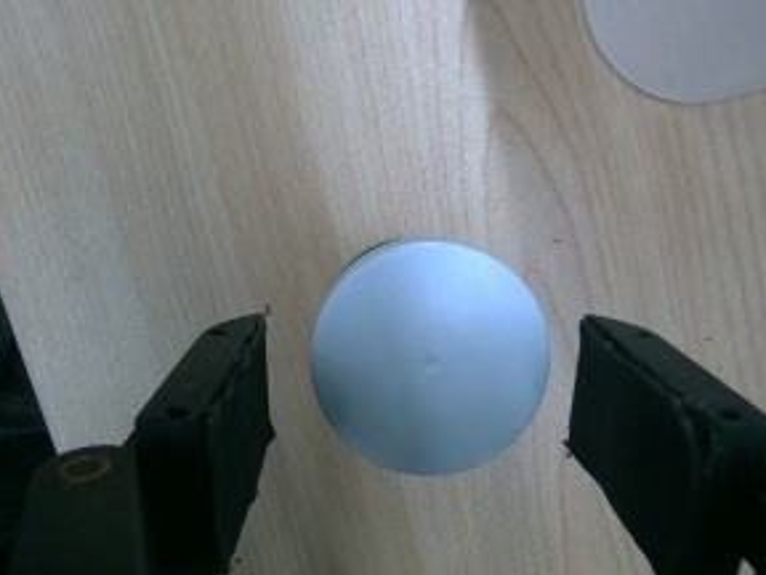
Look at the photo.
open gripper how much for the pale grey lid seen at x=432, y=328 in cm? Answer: 3.9 centimeters
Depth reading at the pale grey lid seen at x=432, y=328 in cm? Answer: 9.4 centimeters
